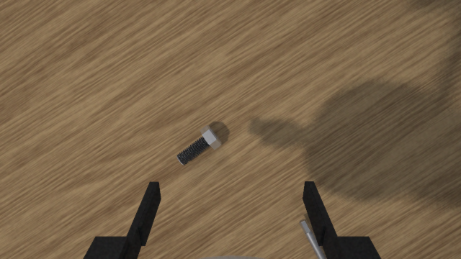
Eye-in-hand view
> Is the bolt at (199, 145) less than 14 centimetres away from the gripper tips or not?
yes
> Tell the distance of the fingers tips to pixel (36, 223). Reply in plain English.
It's 21.6 centimetres.
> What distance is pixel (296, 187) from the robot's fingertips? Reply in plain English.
The gap is 11.3 centimetres.
